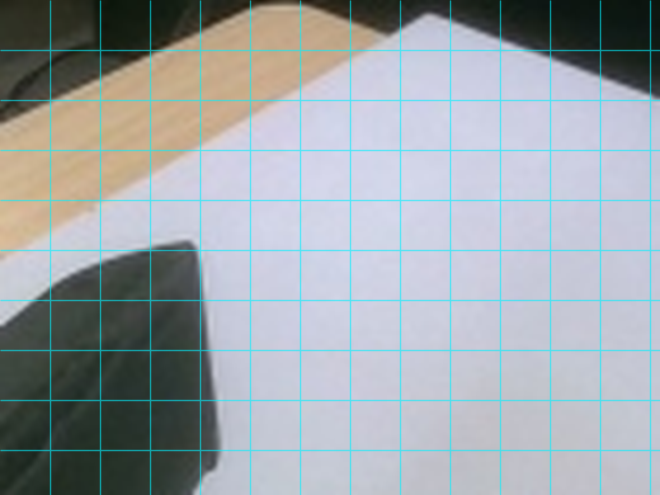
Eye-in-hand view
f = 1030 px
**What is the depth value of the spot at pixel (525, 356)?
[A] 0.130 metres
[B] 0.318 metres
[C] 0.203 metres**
[B]

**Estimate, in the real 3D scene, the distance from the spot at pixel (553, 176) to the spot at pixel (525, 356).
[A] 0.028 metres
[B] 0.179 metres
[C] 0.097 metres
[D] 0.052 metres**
[C]

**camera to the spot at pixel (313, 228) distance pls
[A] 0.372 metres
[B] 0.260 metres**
[A]

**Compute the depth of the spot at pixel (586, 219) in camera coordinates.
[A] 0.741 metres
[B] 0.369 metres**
[B]

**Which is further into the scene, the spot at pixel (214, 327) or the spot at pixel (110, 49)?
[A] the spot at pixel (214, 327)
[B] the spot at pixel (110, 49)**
[B]

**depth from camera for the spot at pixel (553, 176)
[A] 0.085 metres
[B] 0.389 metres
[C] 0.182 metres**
[B]

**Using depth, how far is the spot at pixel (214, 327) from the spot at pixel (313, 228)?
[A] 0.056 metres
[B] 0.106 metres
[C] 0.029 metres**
[A]

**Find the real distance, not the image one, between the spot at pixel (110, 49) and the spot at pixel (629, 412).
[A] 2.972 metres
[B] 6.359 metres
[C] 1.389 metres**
[C]

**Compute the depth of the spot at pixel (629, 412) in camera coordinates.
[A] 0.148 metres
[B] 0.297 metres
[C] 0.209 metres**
[B]

